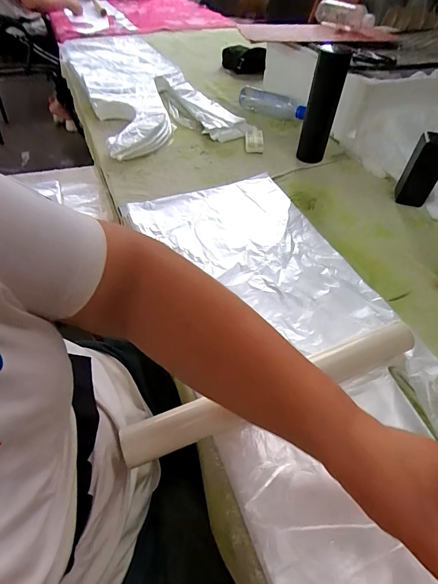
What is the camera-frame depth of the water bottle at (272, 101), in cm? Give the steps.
Edges: (239, 95), (304, 114)
Real size parallel to the image plane: about 19.6 cm
Size in the image = sqrt((304 - 239)^2 + (114 - 95)^2) = 68 px
Focal length: about 330 px
Depth = focal length * real size / size in the image = 330 * 19.6 / 68 = 95.1 cm
